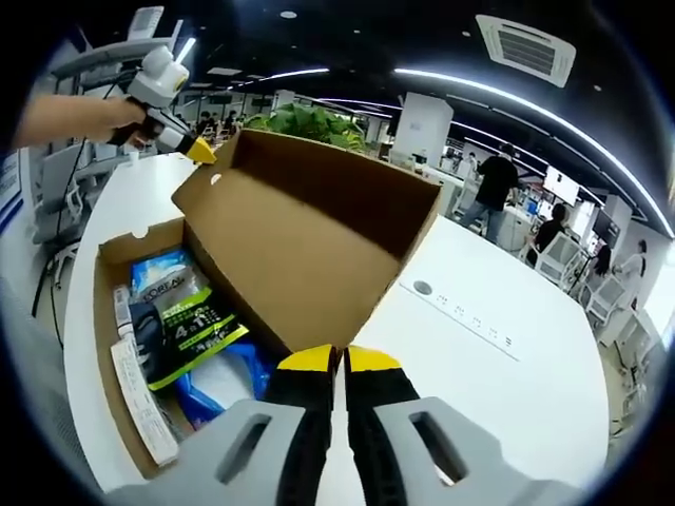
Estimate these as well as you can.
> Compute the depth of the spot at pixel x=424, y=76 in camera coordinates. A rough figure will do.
About 320 cm
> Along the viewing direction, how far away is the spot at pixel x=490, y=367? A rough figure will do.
About 25 cm
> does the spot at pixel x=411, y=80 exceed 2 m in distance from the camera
Yes
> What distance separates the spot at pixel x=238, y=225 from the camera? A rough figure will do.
About 24 cm
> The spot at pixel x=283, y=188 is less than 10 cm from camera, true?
No
